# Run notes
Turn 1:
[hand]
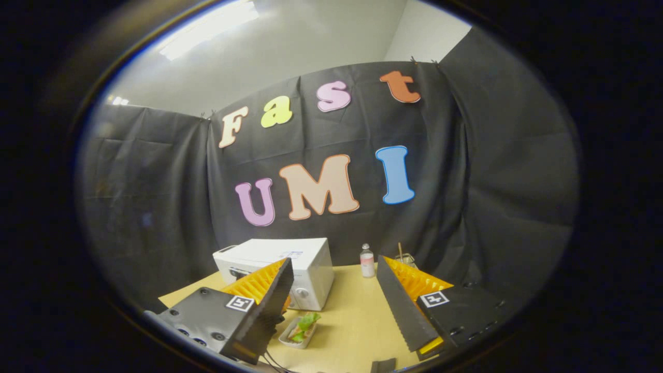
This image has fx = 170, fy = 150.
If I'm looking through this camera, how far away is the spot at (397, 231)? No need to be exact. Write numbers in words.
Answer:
seven hundred forty-seven millimetres
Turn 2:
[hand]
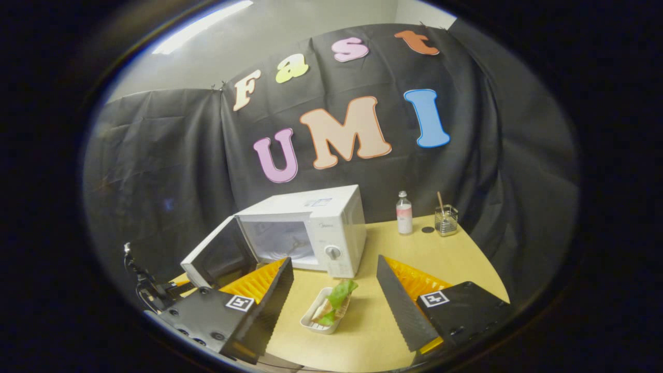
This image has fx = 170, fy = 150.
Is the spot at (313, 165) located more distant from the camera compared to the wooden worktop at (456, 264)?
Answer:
yep
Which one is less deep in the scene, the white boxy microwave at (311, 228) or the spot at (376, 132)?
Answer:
the white boxy microwave at (311, 228)
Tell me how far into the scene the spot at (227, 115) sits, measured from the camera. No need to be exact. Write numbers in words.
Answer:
eight hundred eighty-five millimetres
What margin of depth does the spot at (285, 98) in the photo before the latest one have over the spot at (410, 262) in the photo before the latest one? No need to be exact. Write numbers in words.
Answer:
two hundred fifty-eight millimetres
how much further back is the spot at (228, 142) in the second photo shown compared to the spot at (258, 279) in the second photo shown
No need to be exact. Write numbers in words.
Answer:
eight hundred thirty-one millimetres
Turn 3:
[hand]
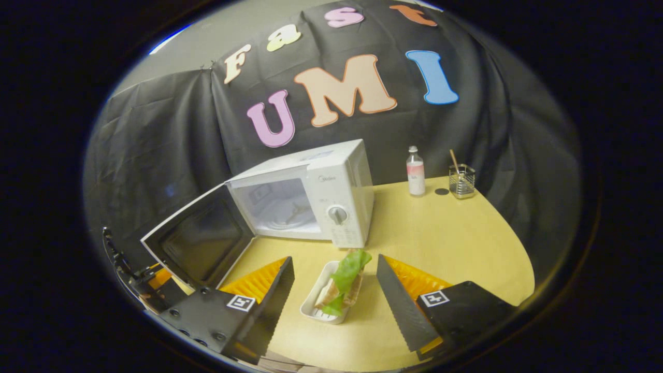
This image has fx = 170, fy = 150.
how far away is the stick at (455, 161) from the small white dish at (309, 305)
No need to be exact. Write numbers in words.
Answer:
six hundred twenty-four millimetres
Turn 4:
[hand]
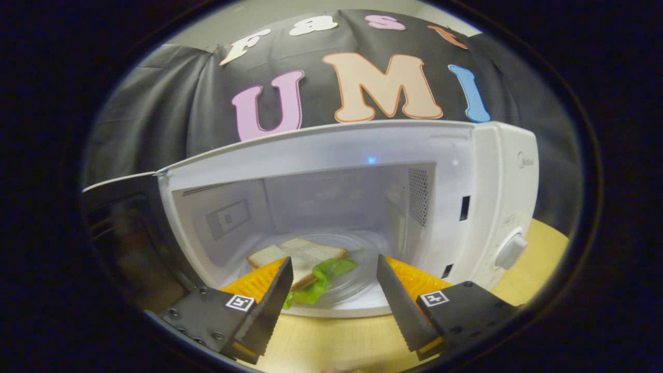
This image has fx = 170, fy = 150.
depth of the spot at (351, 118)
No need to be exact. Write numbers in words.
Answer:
four hundred twenty millimetres
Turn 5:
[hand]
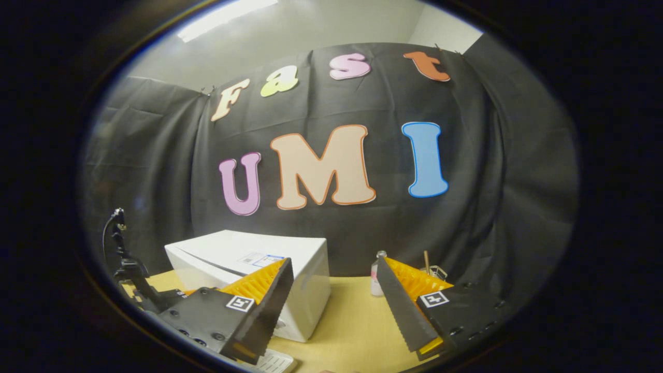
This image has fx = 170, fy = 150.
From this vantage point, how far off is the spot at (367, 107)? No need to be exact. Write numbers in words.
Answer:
five hundred thirty-seven millimetres
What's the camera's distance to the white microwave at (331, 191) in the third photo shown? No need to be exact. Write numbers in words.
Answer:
three hundred twenty-two millimetres
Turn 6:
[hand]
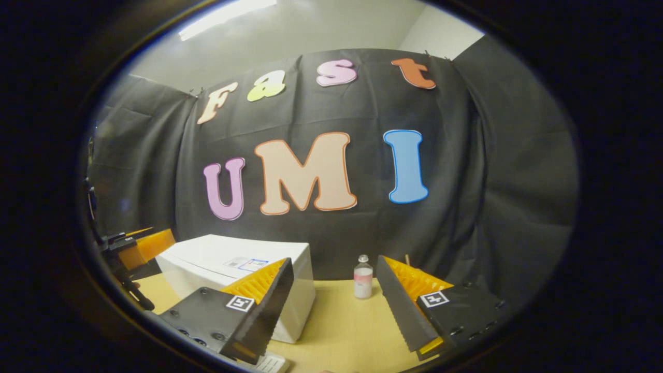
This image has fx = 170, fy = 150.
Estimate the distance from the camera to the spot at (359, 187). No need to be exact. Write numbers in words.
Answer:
five hundred sixty-four millimetres
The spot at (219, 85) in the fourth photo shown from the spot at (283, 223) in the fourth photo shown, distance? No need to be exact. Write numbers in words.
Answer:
seven hundred twenty-five millimetres
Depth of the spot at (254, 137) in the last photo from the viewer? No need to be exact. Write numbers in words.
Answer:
six hundred ten millimetres
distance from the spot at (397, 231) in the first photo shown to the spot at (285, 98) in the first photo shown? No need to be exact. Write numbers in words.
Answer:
one thousand forty-four millimetres
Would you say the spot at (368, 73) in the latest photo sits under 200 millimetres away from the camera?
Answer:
nope
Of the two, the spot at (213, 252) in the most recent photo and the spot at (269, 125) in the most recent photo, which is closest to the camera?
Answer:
the spot at (213, 252) in the most recent photo
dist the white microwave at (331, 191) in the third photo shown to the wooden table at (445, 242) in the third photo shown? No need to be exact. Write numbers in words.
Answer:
two hundred ninety-three millimetres
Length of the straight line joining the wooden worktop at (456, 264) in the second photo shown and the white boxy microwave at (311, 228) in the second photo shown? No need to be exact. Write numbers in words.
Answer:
four hundred thirty-two millimetres
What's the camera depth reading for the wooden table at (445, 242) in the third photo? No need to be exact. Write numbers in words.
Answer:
two hundred ninety-five millimetres
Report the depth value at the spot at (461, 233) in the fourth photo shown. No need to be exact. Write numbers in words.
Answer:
one hundred two millimetres
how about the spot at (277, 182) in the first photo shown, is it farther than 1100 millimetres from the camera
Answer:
nope
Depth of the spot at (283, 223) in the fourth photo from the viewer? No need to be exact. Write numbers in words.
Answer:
four hundred eight millimetres
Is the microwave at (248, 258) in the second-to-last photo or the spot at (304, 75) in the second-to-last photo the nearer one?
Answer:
the microwave at (248, 258) in the second-to-last photo
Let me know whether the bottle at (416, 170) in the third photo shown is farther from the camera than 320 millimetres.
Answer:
yep
